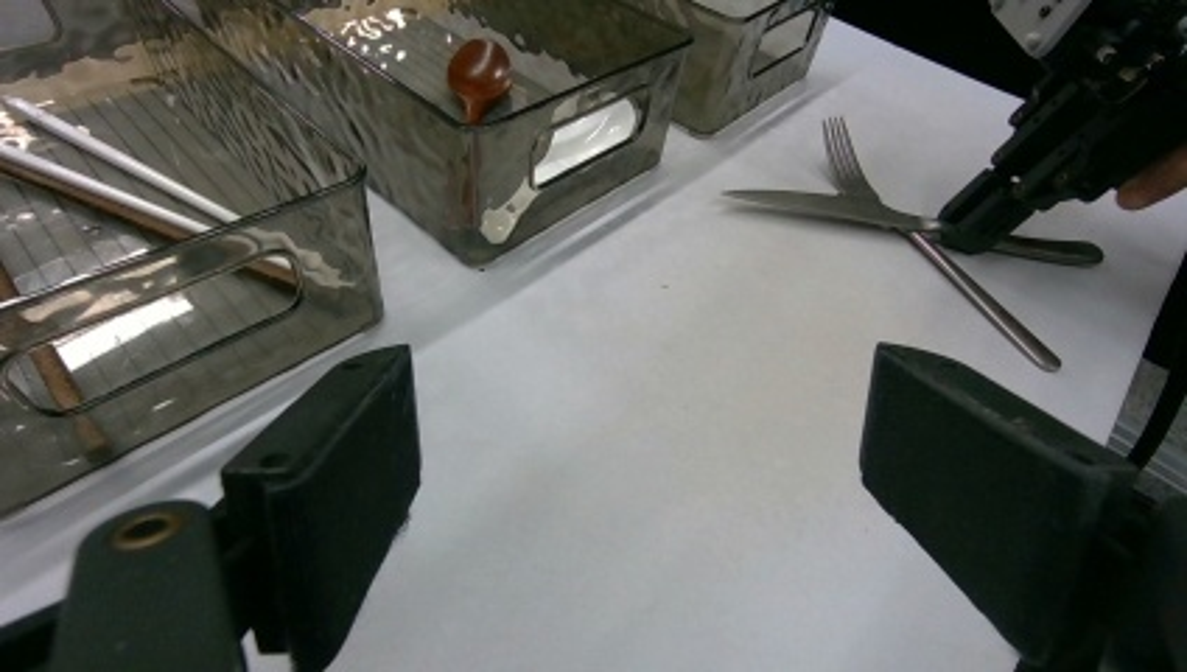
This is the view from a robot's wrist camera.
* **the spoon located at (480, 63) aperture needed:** 3.7 centimetres
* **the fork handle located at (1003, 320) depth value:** 31.4 centimetres
